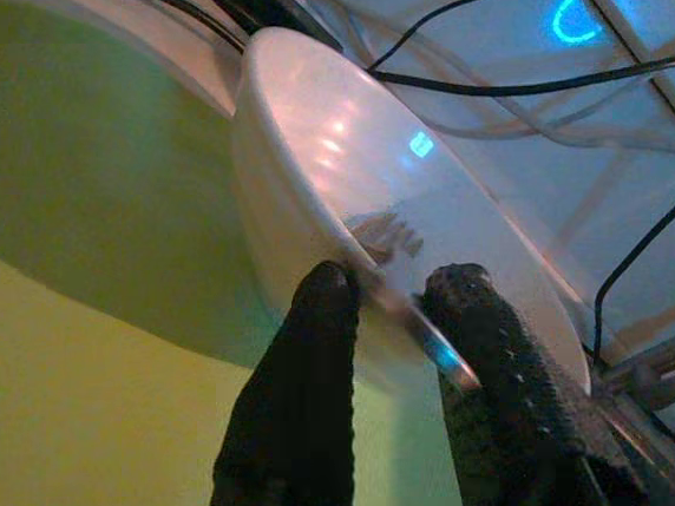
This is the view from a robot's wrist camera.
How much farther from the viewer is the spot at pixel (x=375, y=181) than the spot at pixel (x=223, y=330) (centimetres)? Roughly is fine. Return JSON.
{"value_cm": 6}
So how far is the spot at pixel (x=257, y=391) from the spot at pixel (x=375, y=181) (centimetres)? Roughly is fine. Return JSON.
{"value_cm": 16}
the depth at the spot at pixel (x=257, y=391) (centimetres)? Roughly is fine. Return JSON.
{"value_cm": 7}
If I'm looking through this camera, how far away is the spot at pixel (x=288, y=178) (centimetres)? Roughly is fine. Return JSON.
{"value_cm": 10}
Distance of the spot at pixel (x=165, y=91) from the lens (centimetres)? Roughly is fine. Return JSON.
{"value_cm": 22}
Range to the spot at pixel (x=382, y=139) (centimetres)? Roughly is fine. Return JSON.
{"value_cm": 21}
